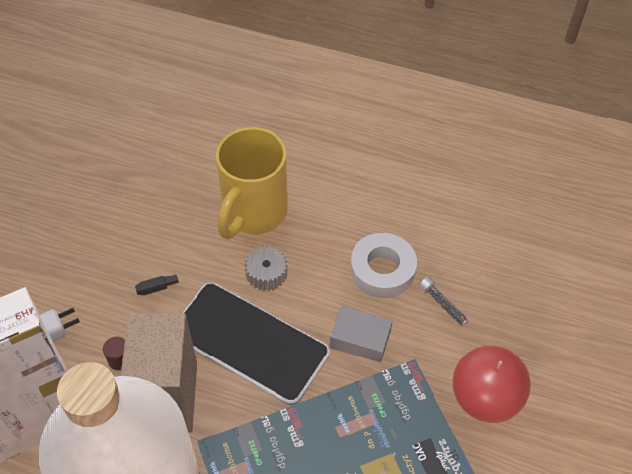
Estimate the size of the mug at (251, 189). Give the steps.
True span: about 10.8 cm
Edge pixels: (250, 127), (253, 233)
Span in pixels = sqrt((253 - 250)^2 + (233 - 127)^2) = 106 px
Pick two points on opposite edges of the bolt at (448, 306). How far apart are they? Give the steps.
True span: about 5.9 cm
Edge pixels: (422, 280), (465, 323)
Span in pixels = sqrt((465 - 422)^2 + (323 - 280)^2) = 61 px
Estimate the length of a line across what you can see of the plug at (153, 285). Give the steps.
True span: about 4.1 cm
Edge pixels: (136, 290), (177, 279)
Span in pixels = sqrt((177 - 136)^2 + (290 - 279)^2) = 42 px
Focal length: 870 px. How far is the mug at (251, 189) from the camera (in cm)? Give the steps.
Distance from the camera = focal length * true span / span in pixels = 870 * 10.8 / 106 = 88.6 cm
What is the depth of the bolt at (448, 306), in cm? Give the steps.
Distance from the camera = focal length * true span / span in pixels = 870 * 5.9 / 61 = 84.1 cm
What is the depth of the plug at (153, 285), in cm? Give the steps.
Distance from the camera = focal length * true span / span in pixels = 870 * 4.1 / 42 = 84.9 cm
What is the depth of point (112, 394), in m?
0.46
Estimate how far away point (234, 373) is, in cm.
79.9
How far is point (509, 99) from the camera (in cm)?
100.1
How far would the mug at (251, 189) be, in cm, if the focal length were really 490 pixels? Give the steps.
Distance from the camera = focal length * true span / span in pixels = 490 * 10.8 / 106 = 49.9 cm
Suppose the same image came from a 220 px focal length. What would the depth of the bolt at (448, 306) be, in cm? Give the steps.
Distance from the camera = focal length * true span / span in pixels = 220 * 5.9 / 61 = 21.3 cm
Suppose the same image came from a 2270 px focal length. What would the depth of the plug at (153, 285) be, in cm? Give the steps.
Distance from the camera = focal length * true span / span in pixels = 2270 * 4.1 / 42 = 221.6 cm
